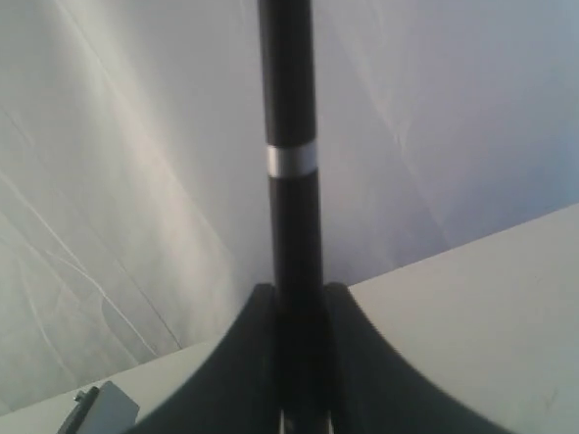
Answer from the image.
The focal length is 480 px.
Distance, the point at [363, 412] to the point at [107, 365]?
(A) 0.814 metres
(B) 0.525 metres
(A)

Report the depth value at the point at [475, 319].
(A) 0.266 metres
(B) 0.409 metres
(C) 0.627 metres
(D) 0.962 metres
(B)

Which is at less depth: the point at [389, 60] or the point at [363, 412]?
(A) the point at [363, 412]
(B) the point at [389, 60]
(A)

